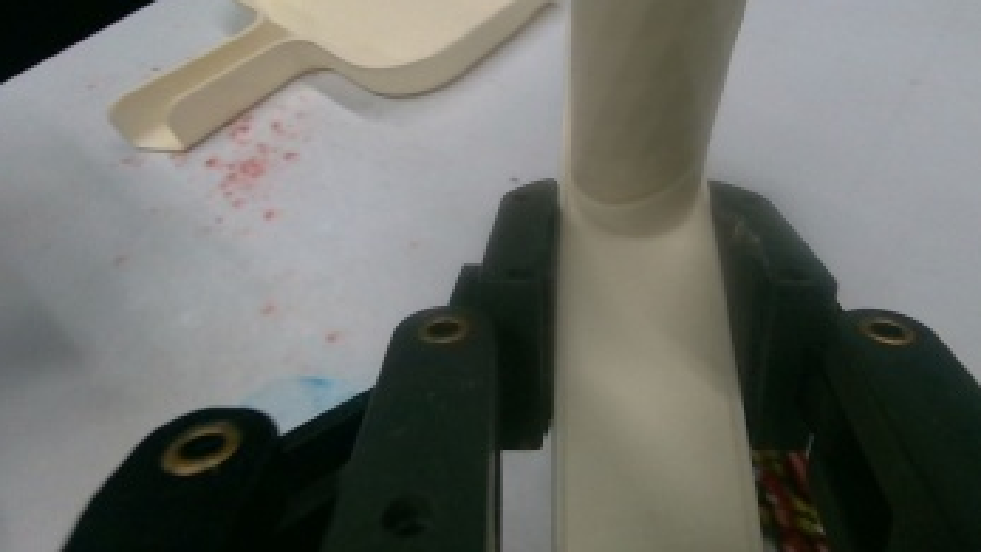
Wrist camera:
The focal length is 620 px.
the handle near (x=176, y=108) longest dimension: 0.085 metres
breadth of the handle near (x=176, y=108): 0.032 metres
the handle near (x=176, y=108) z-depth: 0.257 metres
